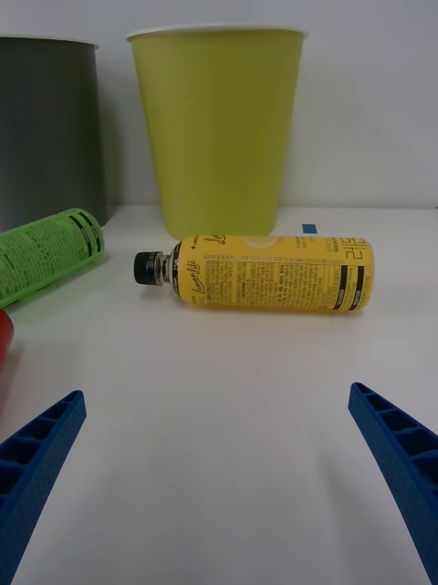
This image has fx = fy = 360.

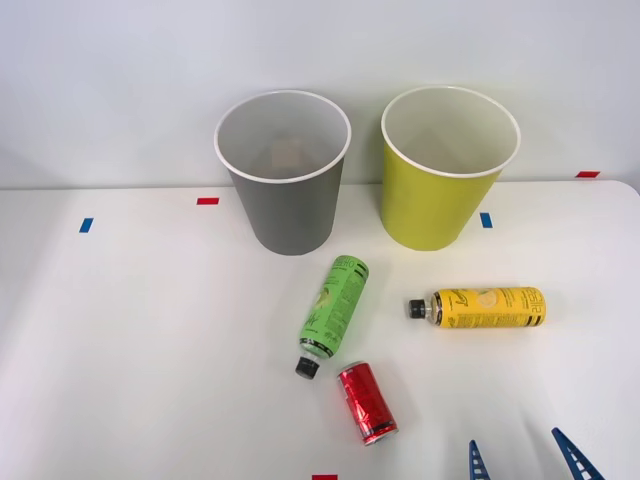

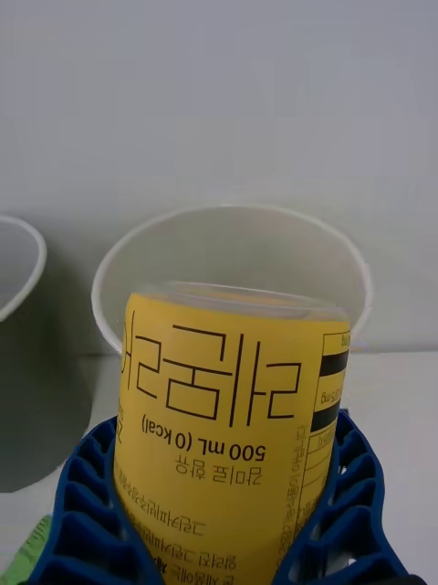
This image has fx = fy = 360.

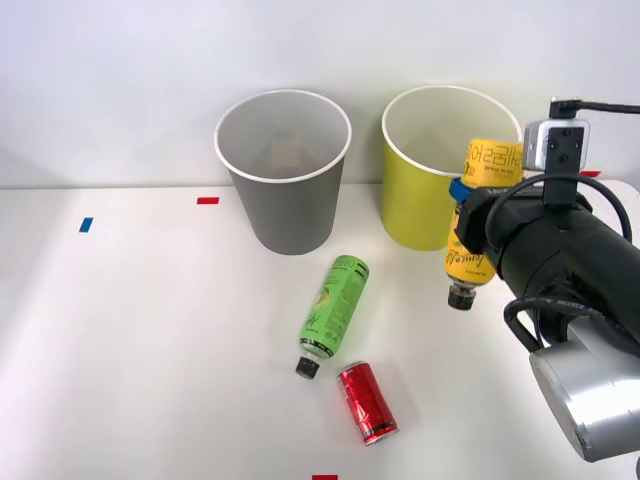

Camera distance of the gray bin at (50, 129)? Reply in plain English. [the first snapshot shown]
It's roughly 423 mm from the lens.
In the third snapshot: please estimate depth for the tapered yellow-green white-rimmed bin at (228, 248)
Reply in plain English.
Roughly 358 mm.
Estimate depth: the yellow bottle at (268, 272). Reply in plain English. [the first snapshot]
It's 295 mm away.
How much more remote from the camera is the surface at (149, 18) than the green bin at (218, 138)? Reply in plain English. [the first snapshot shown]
The surface at (149, 18) is 101 mm farther back.
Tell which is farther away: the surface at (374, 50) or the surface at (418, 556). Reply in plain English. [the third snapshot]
That would be the surface at (418, 556).
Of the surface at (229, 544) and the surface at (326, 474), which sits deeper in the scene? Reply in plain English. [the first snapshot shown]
The surface at (326, 474) is more distant.
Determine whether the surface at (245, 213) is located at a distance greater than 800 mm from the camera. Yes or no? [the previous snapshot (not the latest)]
no
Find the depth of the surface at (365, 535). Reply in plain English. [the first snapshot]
Around 165 mm.
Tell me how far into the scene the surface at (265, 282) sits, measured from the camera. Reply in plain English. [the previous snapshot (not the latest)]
I'd say 377 mm.
